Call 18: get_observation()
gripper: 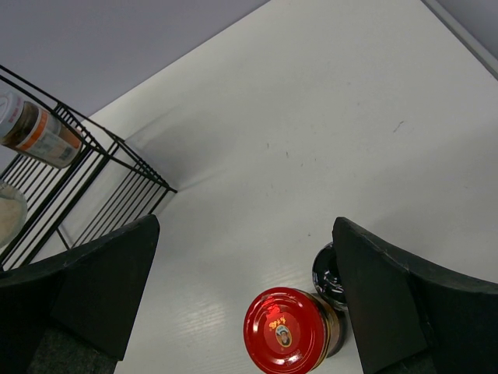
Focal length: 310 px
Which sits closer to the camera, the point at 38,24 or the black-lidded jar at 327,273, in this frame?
the black-lidded jar at 327,273

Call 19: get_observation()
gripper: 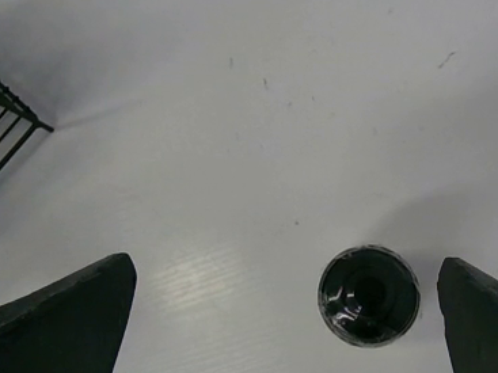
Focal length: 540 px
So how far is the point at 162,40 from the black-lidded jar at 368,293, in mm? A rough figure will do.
approx. 301 mm

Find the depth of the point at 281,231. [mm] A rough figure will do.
approx. 422 mm

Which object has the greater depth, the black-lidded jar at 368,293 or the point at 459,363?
the black-lidded jar at 368,293

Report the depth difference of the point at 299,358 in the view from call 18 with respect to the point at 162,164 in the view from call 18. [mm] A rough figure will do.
approx. -310 mm

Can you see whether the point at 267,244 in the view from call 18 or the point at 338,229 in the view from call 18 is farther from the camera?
the point at 267,244 in the view from call 18

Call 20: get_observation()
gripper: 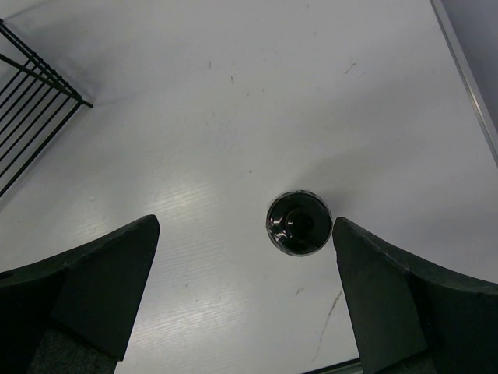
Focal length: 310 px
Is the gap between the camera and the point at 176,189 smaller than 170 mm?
no

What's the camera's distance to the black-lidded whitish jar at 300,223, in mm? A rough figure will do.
approx. 258 mm

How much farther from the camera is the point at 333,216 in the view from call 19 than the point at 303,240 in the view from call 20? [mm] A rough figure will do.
156 mm

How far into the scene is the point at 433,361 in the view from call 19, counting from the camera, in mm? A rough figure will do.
approx. 377 mm

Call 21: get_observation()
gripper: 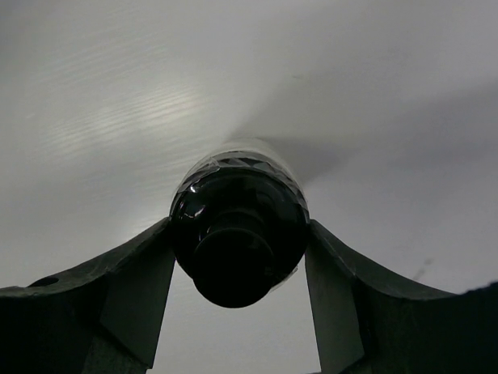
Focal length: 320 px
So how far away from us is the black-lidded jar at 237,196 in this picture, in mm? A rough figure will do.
approx. 125 mm

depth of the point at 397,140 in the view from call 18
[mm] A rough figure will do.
approx. 383 mm

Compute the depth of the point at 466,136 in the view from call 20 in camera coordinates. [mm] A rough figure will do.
approx. 362 mm

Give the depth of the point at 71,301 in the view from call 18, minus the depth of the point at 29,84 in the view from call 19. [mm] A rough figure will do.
-416 mm

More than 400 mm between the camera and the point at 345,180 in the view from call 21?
no

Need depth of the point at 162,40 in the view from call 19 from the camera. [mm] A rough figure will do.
approx. 479 mm

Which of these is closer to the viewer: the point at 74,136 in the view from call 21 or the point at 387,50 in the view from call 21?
the point at 387,50 in the view from call 21

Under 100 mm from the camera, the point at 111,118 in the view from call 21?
no

